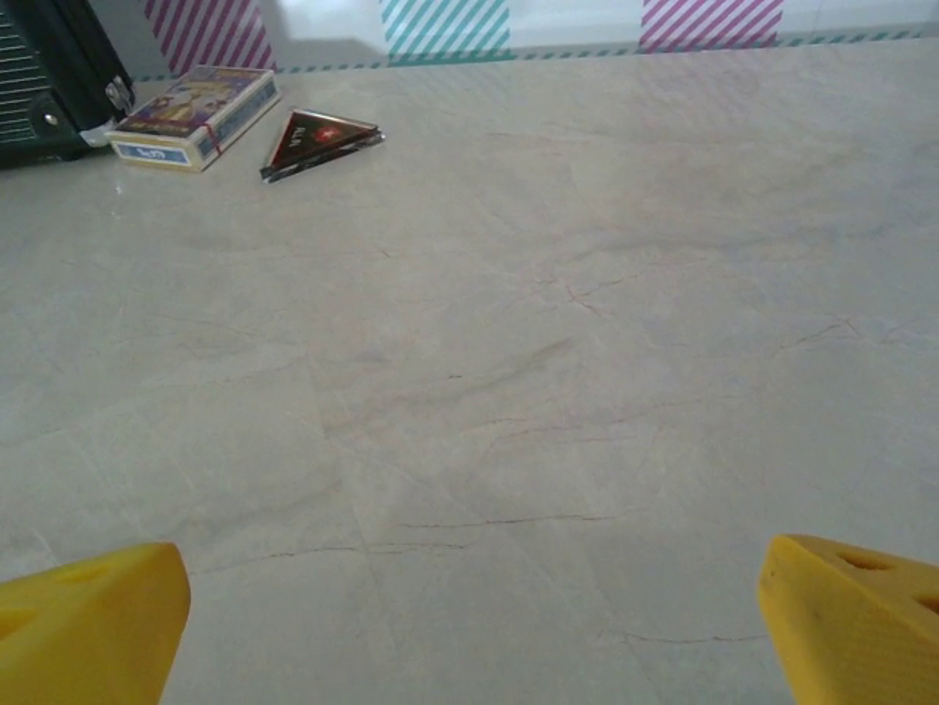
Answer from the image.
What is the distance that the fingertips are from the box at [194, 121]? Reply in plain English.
The gap is 32.5 centimetres.
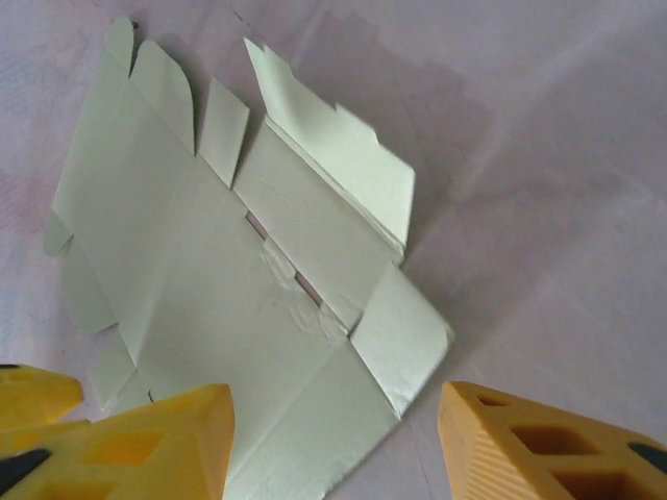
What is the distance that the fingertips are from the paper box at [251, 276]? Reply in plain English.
The gap is 12.3 centimetres.
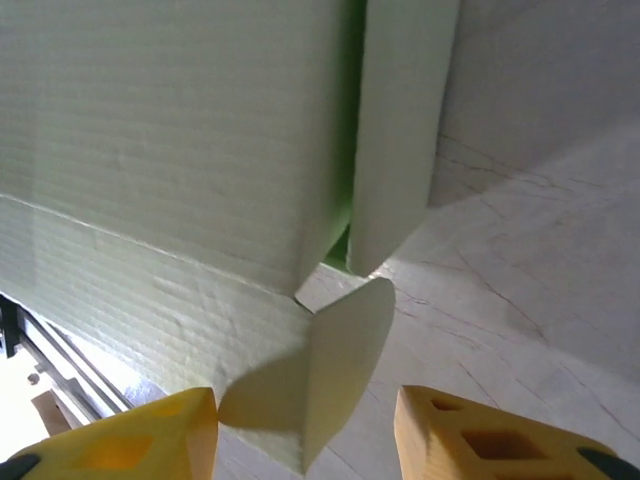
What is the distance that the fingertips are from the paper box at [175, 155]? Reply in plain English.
The gap is 6.1 centimetres.
